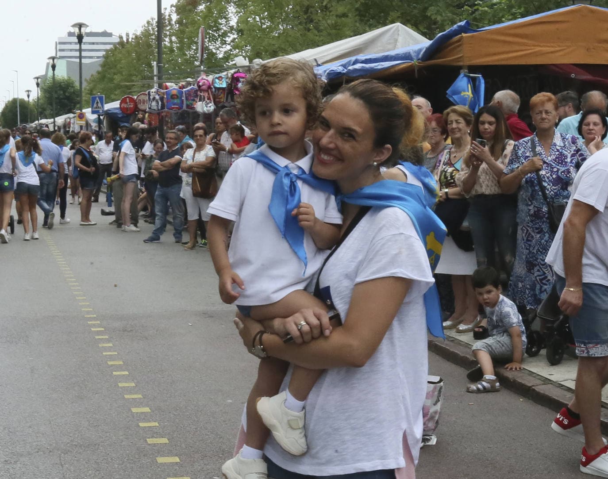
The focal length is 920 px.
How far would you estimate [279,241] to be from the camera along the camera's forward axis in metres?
2.45

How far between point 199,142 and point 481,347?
29.0ft

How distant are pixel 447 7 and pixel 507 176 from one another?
17.3 metres

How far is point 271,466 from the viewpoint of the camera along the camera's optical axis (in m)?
2.53

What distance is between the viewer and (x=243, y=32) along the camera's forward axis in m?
39.9

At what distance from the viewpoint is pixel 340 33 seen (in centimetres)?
2670

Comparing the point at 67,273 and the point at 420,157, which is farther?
the point at 67,273

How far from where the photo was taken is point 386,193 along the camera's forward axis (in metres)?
2.32

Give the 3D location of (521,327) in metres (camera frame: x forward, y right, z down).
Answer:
(7.14, 1.69, 0.69)

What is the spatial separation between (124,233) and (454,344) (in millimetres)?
11433

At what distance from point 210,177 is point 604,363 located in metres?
10.6

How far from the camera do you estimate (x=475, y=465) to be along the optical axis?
5.24 metres

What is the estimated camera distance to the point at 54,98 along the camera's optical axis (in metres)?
59.3

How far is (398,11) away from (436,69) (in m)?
14.7

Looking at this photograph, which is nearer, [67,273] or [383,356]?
[383,356]

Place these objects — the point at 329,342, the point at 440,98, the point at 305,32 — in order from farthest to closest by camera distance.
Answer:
the point at 305,32, the point at 440,98, the point at 329,342

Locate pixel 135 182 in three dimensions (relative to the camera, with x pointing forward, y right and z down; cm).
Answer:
(1858, -341, -116)

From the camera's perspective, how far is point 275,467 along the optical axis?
2506 mm

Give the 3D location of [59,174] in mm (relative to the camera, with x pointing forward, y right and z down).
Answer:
(20547, -5488, -1467)

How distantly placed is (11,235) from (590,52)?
11968 millimetres

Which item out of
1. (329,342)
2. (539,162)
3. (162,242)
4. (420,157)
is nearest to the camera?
(329,342)

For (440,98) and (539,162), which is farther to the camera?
(440,98)

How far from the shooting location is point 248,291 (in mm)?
2465
